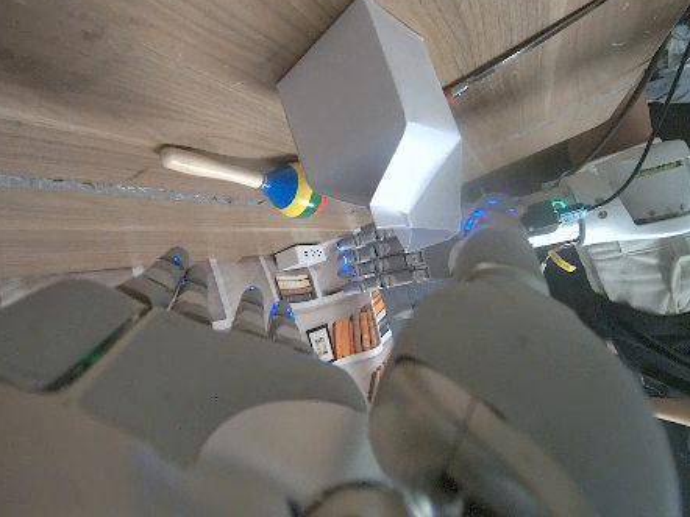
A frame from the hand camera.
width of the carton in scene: 0.091 metres
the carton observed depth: 0.185 metres
